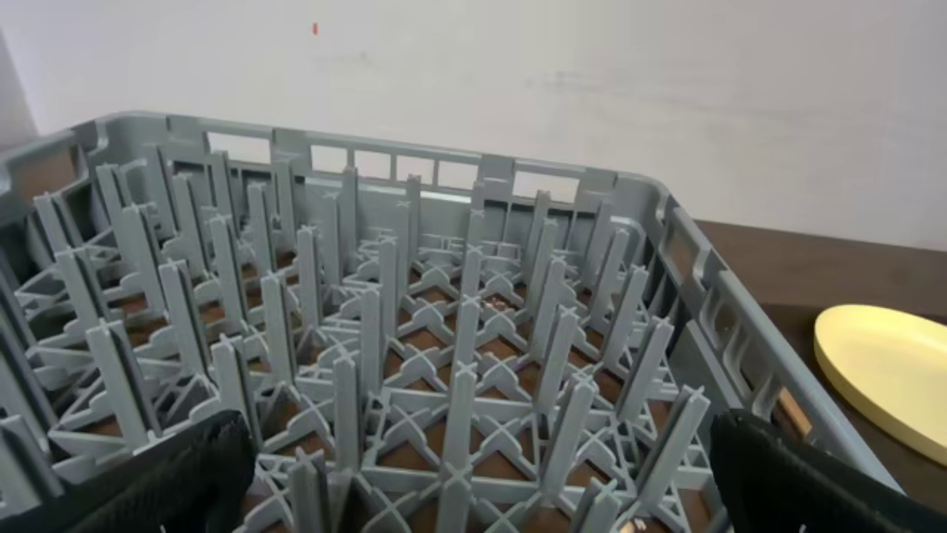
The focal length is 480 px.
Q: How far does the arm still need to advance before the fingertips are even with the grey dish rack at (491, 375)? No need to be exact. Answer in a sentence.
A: The grey dish rack lies ahead of the gripper tips, along the gripper axis, by 181 mm.
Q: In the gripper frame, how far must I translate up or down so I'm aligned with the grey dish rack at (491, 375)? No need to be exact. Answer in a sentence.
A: The gripper's vertical error to the grey dish rack at (491, 375), expressed in its own frame, is 130 mm down.
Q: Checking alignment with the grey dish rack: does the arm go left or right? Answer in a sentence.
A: Compared with the jaws, the grey dish rack is off to the right.
